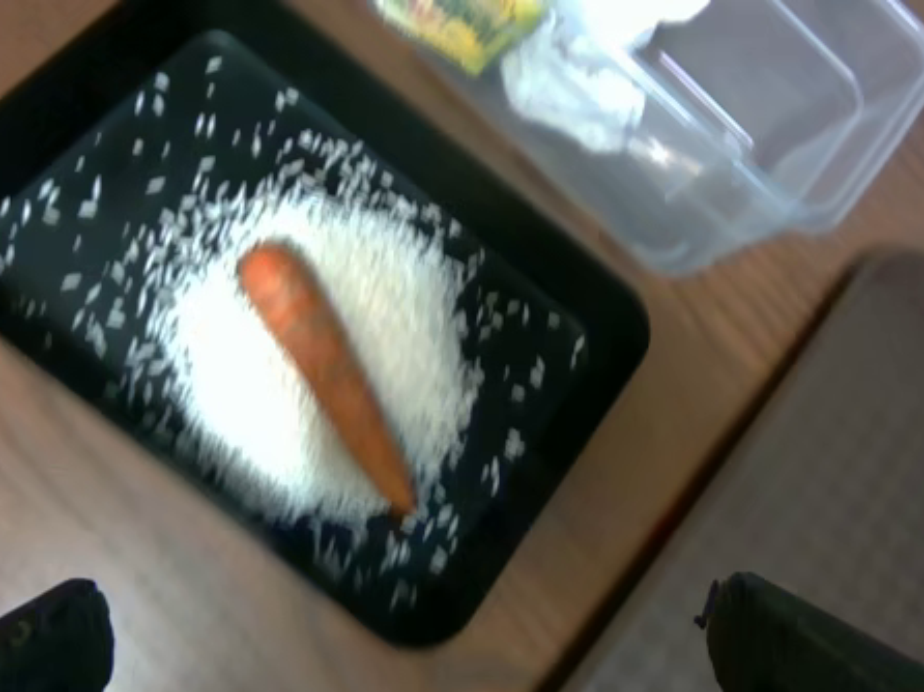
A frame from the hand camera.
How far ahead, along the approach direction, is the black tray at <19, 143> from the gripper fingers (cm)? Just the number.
22.7

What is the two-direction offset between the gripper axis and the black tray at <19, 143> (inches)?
left by 6.5 and up by 1.4

